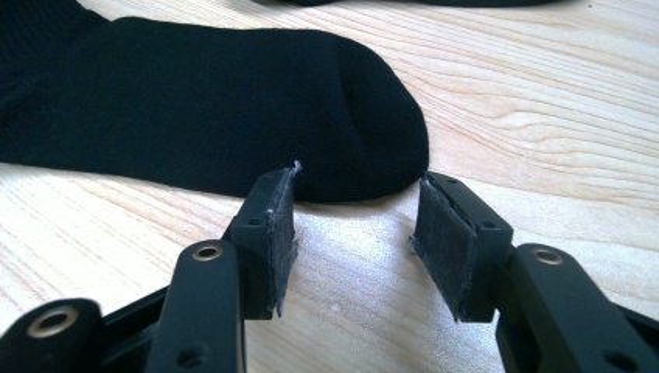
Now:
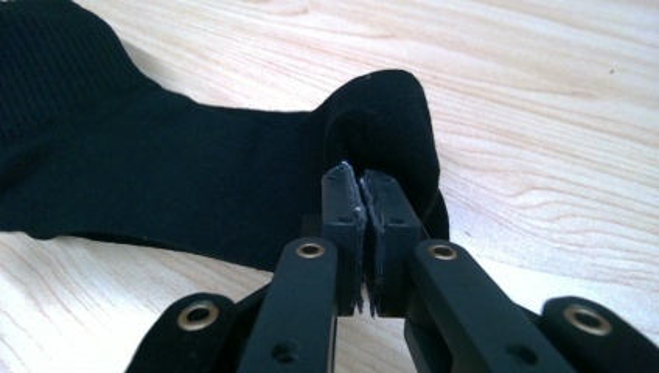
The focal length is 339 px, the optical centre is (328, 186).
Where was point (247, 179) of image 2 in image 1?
[194, 95]
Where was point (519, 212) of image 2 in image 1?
[503, 133]
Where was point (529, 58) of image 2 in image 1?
out of view
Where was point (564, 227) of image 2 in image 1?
[551, 148]
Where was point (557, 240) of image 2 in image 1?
[544, 160]
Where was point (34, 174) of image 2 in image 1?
out of view
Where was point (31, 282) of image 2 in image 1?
out of view
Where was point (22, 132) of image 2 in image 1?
out of view
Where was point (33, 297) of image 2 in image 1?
out of view
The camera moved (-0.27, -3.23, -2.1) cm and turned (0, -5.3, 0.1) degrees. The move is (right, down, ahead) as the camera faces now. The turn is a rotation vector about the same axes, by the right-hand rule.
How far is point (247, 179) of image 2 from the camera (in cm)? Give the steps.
In image 1: (194, 95)
Lens distortion: small
Corrected for the turn = (194, 95) rotated by (0, 5.3, -0.1) degrees = (229, 98)
Disparity in y = 98 - 179 = -81 px
Pixels from centre = 98 - 186 = -88 px
Depth = (focal length * move down - pixels from centre * move ahead) / disparity = (339 * (-3.23) - (-88) * (-2.1)) / (-81) = (-1094.97 - 184.8) / (-81) = -1279.77 / (-81) = 15.8 cm
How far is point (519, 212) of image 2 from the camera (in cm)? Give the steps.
In image 1: (503, 133)
Lens distortion: small
Corrected for the turn = (503, 133) rotated by (0, 5.3, -0.1) degrees = (545, 130)
Disparity in y = 130 - 212 = -82 px
Pixels from centre = 130 - 186 = -56 px
Depth = (focal length * move down - pixels from centre * move ahead) / disparity = (339 * (-3.23) - (-56) * (-2.1)) / (-82) = (-1094.97 - 117.6) / (-82) = -1212.57 / (-82) = 14.8 cm
